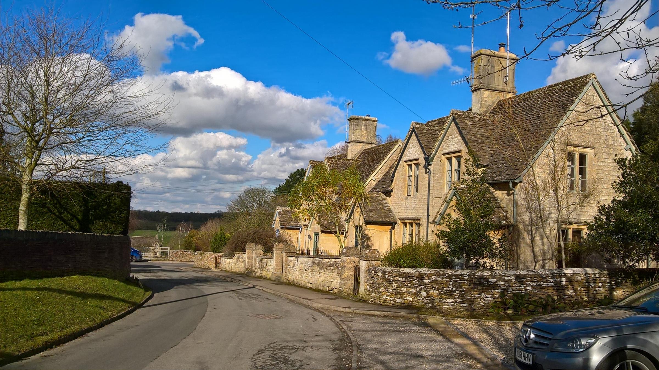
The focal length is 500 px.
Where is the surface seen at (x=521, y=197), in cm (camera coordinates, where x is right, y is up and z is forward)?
(703, -47, 1823)

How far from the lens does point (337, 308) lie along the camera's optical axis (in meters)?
16.7

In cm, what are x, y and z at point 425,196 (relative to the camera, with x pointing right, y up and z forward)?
(439, -53, 2272)

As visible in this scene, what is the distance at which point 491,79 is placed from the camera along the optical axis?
23875mm

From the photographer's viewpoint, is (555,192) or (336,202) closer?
(555,192)

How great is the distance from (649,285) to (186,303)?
15.1 meters

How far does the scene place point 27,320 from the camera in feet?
35.3

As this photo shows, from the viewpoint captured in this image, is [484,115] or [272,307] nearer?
[272,307]

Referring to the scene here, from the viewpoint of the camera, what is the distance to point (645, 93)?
5.57 metres

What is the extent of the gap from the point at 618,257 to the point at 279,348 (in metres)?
10.7

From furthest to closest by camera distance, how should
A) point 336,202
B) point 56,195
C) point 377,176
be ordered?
point 377,176 > point 336,202 > point 56,195

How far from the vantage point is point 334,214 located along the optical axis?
1009 inches

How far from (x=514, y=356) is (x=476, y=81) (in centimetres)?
1781

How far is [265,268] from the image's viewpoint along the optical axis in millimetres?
31188

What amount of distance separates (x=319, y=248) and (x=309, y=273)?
29.3 feet

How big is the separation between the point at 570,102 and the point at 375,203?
10146 millimetres

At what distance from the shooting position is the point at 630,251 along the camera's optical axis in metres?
14.0

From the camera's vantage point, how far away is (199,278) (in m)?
33.1

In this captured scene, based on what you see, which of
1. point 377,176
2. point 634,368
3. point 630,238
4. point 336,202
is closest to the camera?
point 634,368

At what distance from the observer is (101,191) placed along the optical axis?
21.7 metres

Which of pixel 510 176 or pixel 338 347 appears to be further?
pixel 510 176

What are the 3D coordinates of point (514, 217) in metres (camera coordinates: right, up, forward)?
(6.76, -1.20, 18.12)

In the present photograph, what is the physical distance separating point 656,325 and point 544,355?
1.40 m
